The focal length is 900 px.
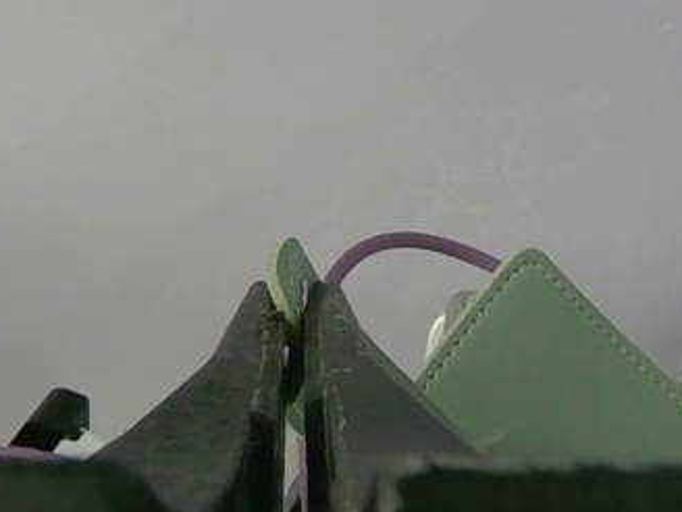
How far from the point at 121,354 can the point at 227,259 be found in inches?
5.12

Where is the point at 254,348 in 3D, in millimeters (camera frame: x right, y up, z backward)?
(-11, -11, -113)

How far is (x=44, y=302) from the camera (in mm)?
773

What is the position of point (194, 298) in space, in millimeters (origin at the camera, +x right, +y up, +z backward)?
(-132, -38, -804)

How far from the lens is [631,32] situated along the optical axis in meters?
0.83

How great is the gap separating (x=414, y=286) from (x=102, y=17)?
0.37 meters

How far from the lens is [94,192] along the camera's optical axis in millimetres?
756

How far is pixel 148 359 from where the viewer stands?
81.0 cm

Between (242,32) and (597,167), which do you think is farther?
(597,167)

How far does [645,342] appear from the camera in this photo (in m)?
0.93

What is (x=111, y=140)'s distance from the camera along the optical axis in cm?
74.6

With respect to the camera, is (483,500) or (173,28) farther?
(173,28)

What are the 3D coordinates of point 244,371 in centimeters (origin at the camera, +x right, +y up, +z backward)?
(-1.1, -1.3, -10.4)

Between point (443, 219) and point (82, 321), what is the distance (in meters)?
0.34

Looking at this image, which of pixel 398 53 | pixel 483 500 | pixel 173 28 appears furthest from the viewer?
pixel 398 53

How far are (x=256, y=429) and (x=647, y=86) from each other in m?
0.83

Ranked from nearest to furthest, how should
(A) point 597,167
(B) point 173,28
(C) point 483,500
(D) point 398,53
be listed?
(C) point 483,500 < (B) point 173,28 < (D) point 398,53 < (A) point 597,167

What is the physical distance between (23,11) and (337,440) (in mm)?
700

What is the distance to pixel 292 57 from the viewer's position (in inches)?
30.00

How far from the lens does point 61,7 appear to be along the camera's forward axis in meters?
0.71

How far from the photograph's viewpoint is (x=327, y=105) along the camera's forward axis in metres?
0.78

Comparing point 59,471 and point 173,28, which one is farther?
point 173,28
